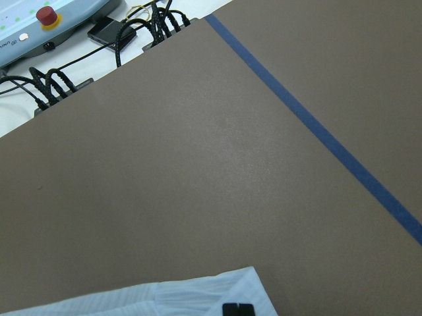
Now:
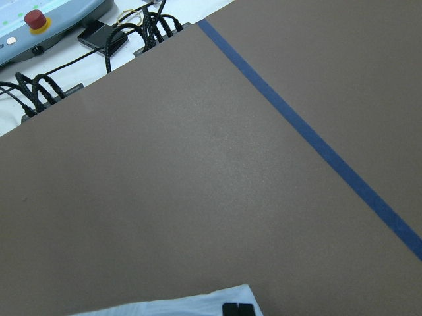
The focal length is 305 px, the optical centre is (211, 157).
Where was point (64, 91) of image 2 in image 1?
[75, 85]
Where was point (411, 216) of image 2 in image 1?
[412, 203]
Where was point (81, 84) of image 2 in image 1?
[91, 79]
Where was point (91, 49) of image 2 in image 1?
[101, 44]
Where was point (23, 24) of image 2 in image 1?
[35, 20]
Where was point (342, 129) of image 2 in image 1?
[346, 119]
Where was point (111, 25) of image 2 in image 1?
[120, 21]
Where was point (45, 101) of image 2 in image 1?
[58, 95]
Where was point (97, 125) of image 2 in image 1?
[108, 117]
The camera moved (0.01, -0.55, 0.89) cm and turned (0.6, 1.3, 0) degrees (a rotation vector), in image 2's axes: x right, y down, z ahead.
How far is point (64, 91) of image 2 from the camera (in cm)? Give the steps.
Same point in image 1: (75, 85)
Lens distortion: small
Without the rotation = (75, 85) rotated by (-0.6, -1.3, 0) degrees = (67, 88)
Disparity in x = 67 - 64 = 3 px, too small to triangulate
Depth by eye ≈ 44.6 cm
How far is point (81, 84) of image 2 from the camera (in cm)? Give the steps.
Same point in image 1: (91, 79)
Lens distortion: small
Without the rotation = (91, 79) rotated by (-0.6, -1.3, 0) degrees = (83, 82)
Disparity in x = 83 - 81 = 2 px, too small to triangulate
Depth by eye ≈ 43.7 cm
